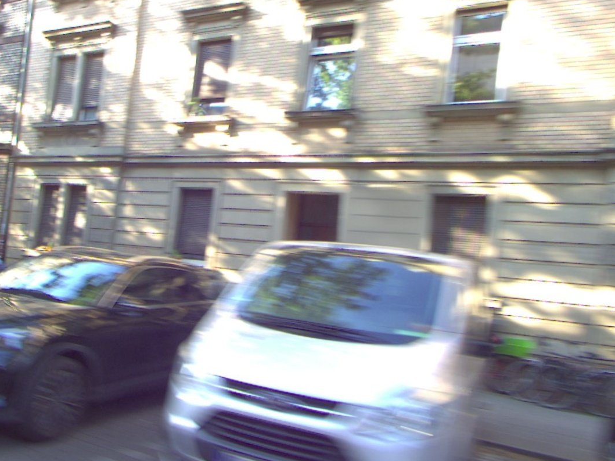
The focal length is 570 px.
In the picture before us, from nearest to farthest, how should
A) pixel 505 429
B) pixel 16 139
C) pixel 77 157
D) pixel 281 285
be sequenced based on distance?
pixel 281 285
pixel 505 429
pixel 77 157
pixel 16 139

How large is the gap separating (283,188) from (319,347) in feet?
30.1

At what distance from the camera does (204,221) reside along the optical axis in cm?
1341

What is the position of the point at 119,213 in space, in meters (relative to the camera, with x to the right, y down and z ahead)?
(-4.76, -0.42, 14.13)

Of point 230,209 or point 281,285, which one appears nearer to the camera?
point 281,285

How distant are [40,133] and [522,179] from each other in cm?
1206

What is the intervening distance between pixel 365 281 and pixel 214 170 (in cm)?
853

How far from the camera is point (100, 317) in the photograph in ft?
16.3

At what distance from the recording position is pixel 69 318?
15.3ft

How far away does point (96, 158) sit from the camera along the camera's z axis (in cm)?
1437

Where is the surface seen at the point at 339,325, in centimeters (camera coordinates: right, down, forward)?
(21, 62, 390)

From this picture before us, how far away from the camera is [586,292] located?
10.2 meters

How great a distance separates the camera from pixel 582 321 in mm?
10166

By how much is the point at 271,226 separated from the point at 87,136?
5974 millimetres

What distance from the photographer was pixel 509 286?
34.9 ft

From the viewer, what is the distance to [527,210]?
1075cm

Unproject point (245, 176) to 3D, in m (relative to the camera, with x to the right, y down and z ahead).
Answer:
(-1.41, -1.15, 12.93)

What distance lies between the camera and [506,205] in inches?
429

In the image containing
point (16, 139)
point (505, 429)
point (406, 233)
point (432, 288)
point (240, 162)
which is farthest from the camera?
point (16, 139)

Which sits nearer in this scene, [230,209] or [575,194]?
[575,194]

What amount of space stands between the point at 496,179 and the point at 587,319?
278 centimetres

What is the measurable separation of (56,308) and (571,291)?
8.63m

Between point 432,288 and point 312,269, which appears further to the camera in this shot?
point 312,269
